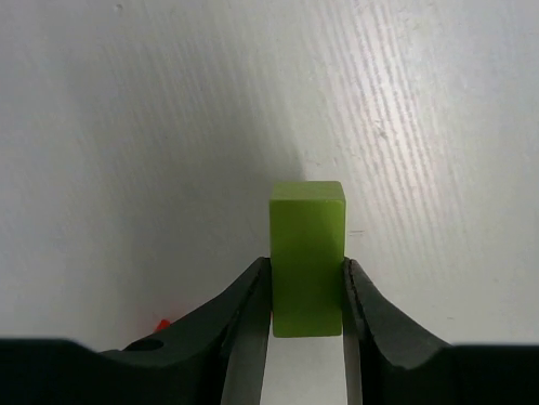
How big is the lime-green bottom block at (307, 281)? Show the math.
Actual size ~ 5.3 cm
Endpoints: (307, 182), (307, 336)
Size in the image = 336 - 182 = 154 px
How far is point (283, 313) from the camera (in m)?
0.143
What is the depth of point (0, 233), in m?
0.200
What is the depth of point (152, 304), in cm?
21.3
